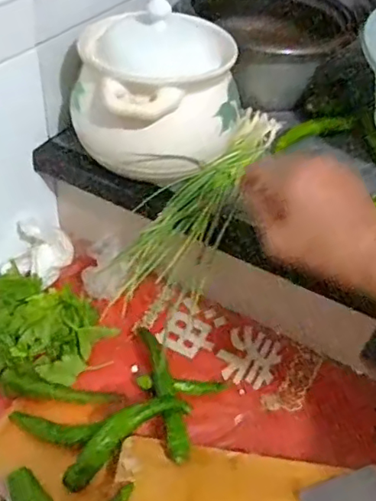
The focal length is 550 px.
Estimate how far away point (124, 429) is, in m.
0.464
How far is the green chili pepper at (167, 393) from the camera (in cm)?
51.9
